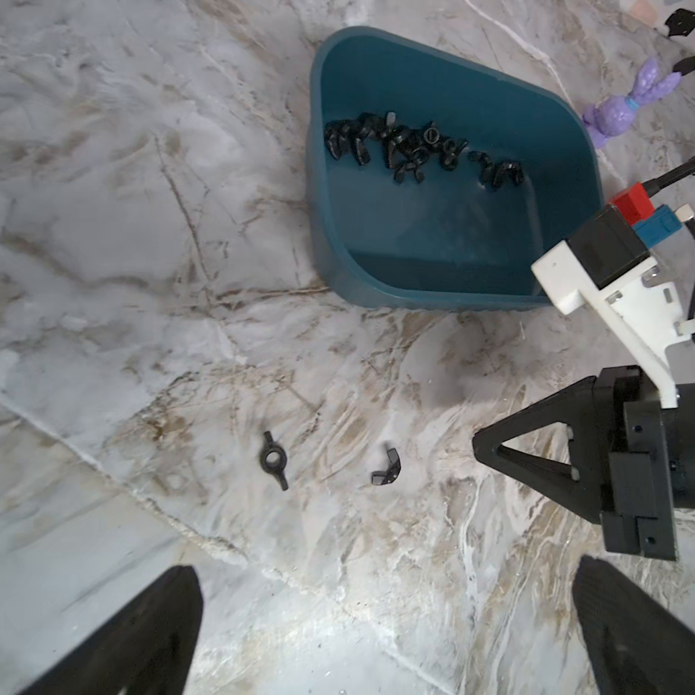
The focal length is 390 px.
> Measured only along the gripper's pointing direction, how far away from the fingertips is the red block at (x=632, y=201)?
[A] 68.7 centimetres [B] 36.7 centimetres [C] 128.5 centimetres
[B] 36.7 centimetres
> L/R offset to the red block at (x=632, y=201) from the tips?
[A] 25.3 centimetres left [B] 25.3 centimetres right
[B] 25.3 centimetres right
